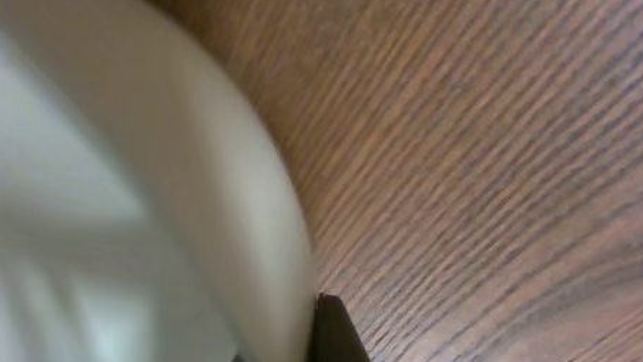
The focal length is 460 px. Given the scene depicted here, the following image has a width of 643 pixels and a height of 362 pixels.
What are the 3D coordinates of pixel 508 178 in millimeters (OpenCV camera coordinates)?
(40, -1, 103)

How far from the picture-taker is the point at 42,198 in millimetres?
127

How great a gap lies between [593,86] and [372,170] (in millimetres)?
47

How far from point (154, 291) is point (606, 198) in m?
0.115

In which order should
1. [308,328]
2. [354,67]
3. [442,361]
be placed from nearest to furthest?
[308,328]
[354,67]
[442,361]

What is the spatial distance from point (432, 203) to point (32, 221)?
0.112 metres

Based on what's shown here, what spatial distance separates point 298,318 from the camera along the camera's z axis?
0.081m

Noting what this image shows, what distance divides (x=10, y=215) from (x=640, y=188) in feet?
0.520

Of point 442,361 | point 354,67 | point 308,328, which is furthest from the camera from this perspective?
point 442,361

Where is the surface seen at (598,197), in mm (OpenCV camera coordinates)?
(57, 3, 100)

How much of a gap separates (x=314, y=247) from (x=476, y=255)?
40 mm

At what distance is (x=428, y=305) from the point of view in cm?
12.2

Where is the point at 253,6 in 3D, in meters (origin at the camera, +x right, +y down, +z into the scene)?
(-0.015, -0.039, 0.100)

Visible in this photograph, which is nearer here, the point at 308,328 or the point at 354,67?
the point at 308,328

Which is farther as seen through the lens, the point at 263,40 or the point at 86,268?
the point at 86,268

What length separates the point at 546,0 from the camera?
86 mm

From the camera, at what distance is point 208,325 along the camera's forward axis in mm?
131

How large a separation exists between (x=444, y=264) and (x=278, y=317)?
53mm

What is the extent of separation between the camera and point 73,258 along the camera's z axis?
0.132m

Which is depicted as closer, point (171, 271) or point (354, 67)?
point (354, 67)

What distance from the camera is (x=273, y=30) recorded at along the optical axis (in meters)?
0.101

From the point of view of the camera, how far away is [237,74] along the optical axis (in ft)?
0.355

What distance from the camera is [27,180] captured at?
12.5 centimetres
